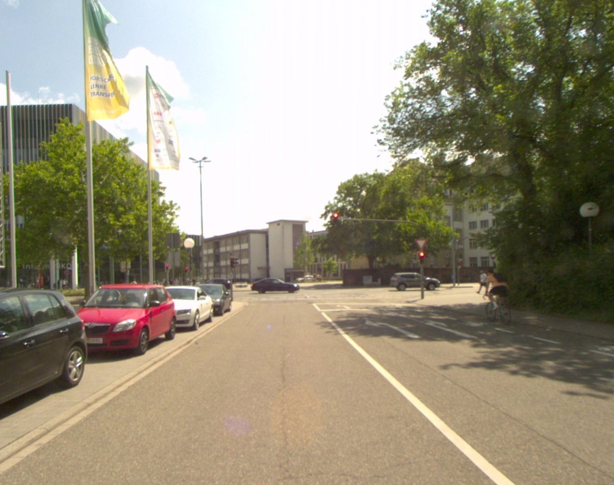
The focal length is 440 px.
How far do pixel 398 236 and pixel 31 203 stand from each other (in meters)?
43.9

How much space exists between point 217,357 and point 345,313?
1072 cm

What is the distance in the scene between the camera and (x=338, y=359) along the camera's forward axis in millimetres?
8919

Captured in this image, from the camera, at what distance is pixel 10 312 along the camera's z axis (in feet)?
17.0

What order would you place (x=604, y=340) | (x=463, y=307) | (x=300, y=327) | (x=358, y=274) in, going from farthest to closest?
(x=358, y=274), (x=463, y=307), (x=300, y=327), (x=604, y=340)

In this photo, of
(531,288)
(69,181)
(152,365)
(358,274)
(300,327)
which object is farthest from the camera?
(358,274)

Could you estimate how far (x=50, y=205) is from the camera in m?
25.2

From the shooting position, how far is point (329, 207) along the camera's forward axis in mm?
67122

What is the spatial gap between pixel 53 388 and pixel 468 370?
6.48m

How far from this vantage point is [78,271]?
64976 mm

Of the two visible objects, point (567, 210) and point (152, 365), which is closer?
point (152, 365)

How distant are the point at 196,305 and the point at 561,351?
10178 millimetres

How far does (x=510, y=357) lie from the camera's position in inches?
353

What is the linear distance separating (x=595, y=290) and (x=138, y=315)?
13549 mm

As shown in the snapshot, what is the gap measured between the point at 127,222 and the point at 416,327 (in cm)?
1971

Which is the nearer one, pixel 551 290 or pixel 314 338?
pixel 314 338

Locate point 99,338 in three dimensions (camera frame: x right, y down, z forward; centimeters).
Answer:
(-406, 186, 830)

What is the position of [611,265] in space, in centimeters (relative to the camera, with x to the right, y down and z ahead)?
(898, 74, 1365)

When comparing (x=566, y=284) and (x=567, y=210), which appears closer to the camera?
(x=566, y=284)

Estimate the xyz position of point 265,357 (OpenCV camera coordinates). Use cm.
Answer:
(-92, 248, 933)

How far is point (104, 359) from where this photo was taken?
9281 millimetres

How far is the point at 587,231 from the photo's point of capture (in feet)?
57.4

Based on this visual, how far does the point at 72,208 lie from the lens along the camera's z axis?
25387 mm
